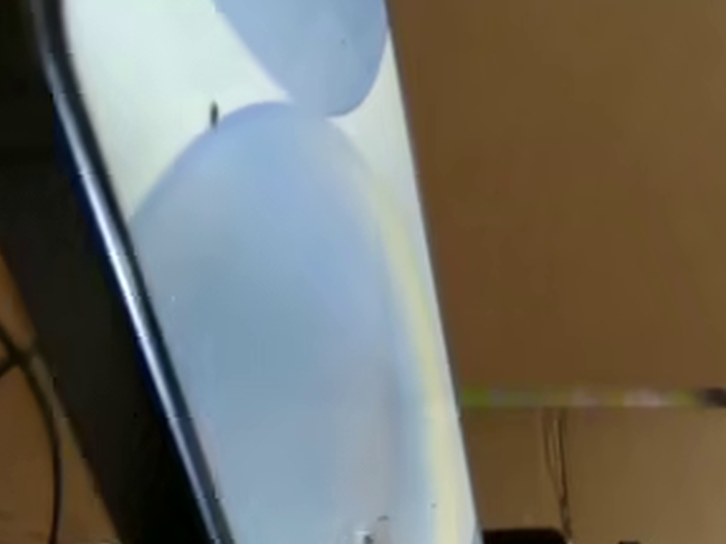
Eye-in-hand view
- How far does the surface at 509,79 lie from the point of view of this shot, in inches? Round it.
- 22in
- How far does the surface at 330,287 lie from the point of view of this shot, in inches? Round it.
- 3in
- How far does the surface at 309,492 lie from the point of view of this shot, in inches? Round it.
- 3in
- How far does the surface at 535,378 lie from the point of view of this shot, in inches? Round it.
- 39in
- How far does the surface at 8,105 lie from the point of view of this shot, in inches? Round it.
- 2in
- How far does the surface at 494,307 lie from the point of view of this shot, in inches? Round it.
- 33in
